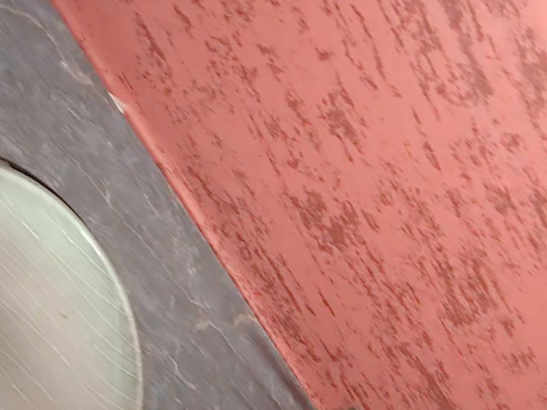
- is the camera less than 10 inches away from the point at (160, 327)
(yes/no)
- No
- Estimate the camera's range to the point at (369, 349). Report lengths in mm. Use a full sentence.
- Seen from the camera, the point at (369, 349) lies at a depth of 619 millimetres.
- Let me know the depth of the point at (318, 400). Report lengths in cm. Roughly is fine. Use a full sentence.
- The point at (318, 400) is at a depth of 66 centimetres.
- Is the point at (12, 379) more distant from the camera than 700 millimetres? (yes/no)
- No
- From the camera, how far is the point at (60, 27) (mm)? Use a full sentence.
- The point at (60, 27) lies at roughly 492 millimetres from the camera.
